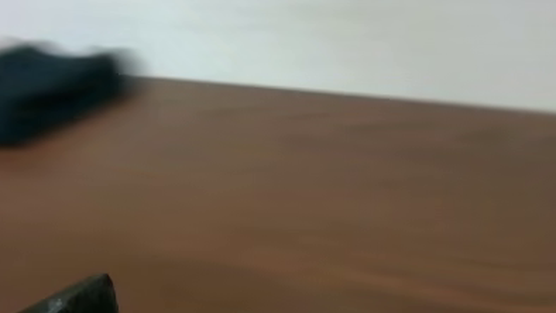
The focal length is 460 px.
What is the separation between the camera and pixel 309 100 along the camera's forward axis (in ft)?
2.035

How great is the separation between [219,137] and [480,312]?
34.9 centimetres

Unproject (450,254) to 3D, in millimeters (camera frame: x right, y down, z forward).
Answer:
(137, 78, 350)

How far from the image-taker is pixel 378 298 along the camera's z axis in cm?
32.3

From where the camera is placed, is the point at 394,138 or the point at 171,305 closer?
the point at 171,305

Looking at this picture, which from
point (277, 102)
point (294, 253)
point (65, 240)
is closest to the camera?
point (294, 253)

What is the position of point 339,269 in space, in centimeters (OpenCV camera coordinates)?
(4.8, 8.7, 35.1)

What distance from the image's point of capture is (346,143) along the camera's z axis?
20.24 inches

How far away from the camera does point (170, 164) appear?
20.04 inches

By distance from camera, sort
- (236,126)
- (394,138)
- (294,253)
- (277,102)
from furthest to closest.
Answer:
1. (277,102)
2. (236,126)
3. (394,138)
4. (294,253)

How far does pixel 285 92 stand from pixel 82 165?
27.3cm

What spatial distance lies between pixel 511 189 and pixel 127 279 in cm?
34.4

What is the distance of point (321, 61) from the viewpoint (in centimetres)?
60.6

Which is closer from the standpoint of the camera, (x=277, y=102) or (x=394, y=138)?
(x=394, y=138)

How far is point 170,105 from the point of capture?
2.109 feet

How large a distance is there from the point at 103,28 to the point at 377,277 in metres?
0.580

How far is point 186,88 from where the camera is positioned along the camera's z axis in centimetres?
68.9

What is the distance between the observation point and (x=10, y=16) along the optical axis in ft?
2.563

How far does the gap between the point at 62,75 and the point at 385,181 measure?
45.7cm

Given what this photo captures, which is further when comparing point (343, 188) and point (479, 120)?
point (479, 120)

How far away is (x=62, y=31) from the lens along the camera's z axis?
755 millimetres

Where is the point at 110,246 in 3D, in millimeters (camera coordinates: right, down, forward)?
(-136, 74, 401)
